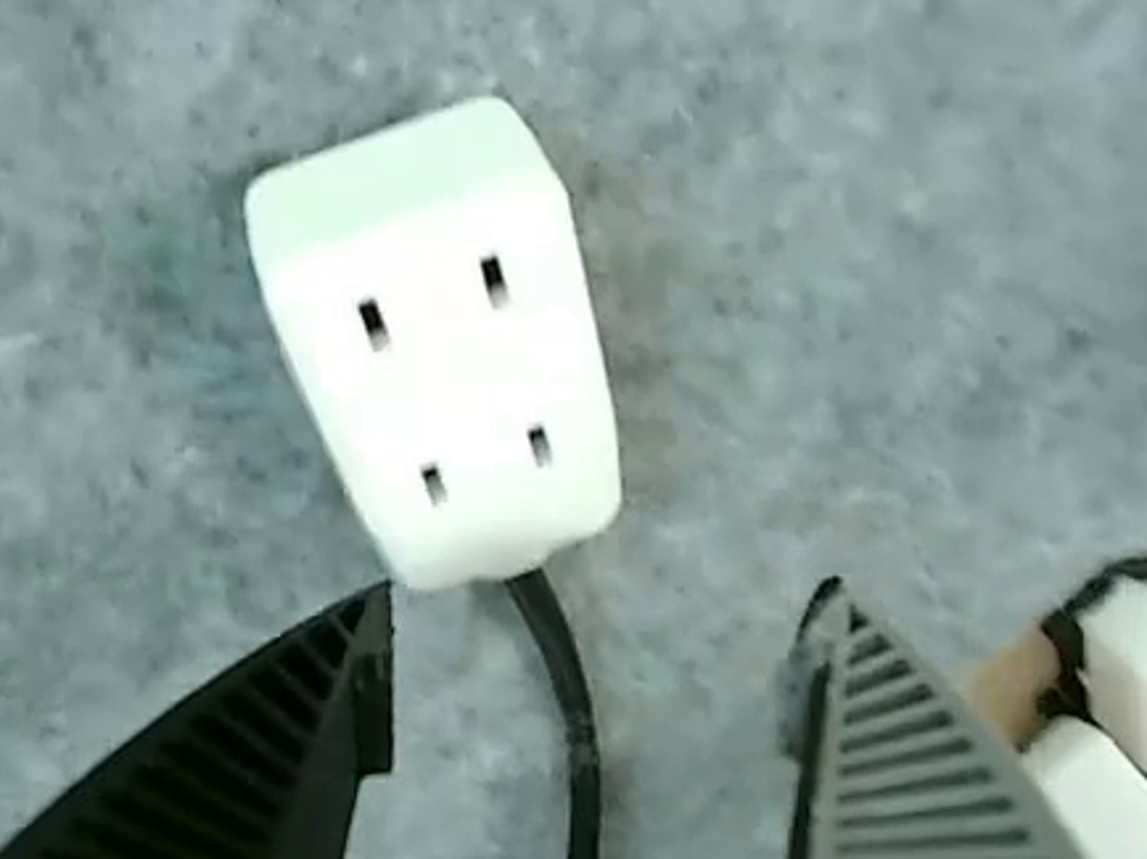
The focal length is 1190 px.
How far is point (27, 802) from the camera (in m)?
0.162
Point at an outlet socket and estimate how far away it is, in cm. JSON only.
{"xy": [437, 342], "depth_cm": 11.2}
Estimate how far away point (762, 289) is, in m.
0.144
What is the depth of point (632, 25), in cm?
12.3
